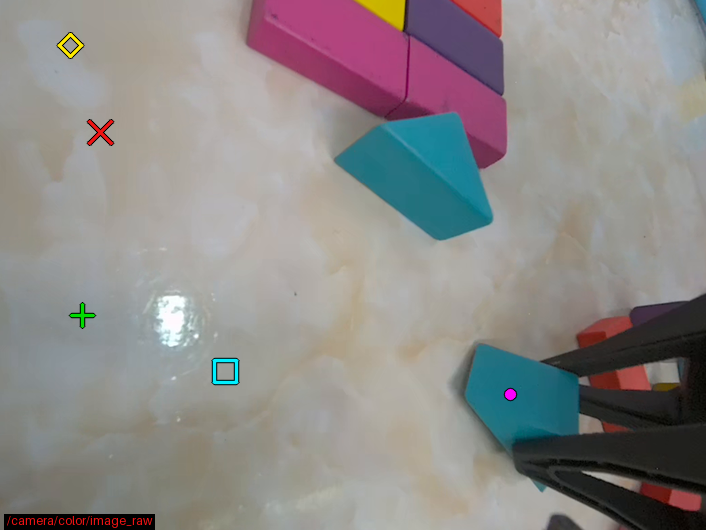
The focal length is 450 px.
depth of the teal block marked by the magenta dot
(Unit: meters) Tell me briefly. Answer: Roughly 0.174 m from the viewpoint.
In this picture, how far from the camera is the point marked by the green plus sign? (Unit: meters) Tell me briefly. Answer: 0.113 m, roughly.
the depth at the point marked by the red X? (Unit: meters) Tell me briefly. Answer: About 0.125 m.
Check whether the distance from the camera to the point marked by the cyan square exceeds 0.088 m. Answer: yes
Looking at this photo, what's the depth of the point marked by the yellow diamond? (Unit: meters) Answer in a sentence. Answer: That's 0.125 m.
